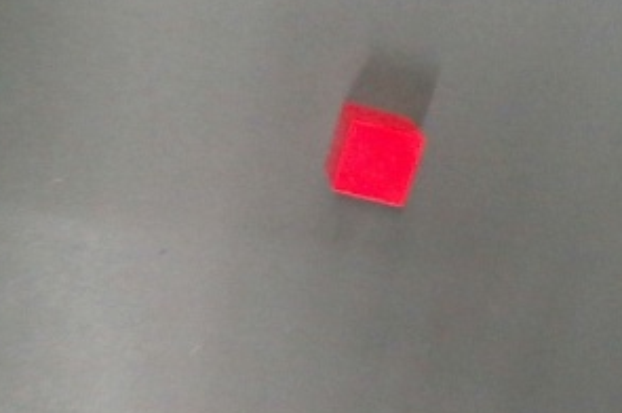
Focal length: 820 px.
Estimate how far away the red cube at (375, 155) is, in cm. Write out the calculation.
Real span: about 4.0 cm
Endpoints: (333, 144), (417, 167)
Span in pixels = sqrt((417 - 333)^2 + (167 - 144)^2) = 87 px
Depth = focal length * real span / span in pixels = 820 * 4.0 / 87 = 37.7 cm
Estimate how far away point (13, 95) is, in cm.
38.5
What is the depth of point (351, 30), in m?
0.385
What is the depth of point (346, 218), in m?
0.426
